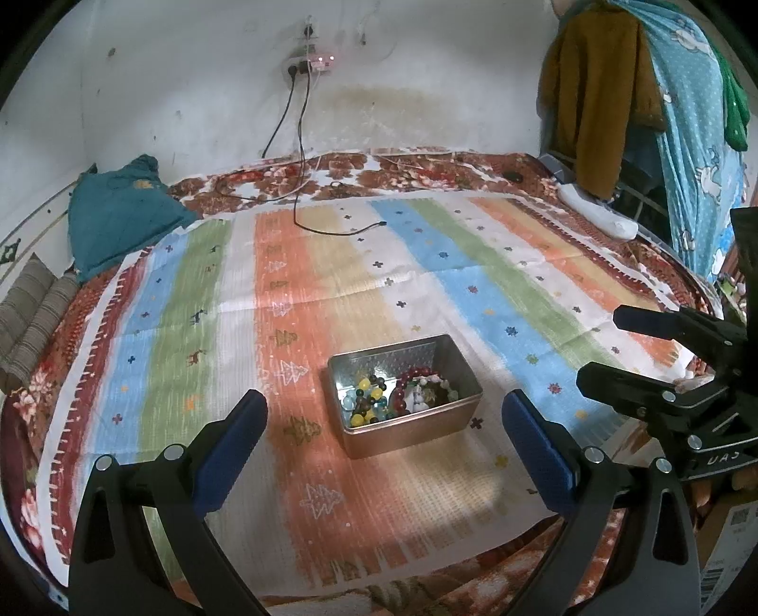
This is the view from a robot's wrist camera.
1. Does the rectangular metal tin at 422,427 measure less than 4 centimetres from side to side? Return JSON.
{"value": false}
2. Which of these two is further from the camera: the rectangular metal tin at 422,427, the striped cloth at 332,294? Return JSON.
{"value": "striped cloth"}
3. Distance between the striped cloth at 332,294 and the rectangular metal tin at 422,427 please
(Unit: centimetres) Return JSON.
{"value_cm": 27.9}
